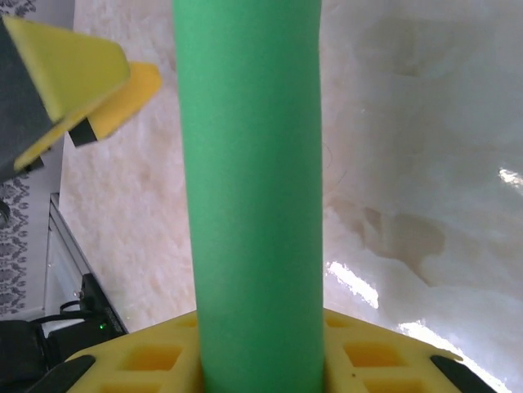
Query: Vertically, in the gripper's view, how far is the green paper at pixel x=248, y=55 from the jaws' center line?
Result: up by 3 inches
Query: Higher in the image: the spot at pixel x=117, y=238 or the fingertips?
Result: the spot at pixel x=117, y=238
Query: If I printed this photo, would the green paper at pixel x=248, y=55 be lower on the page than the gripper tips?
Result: no
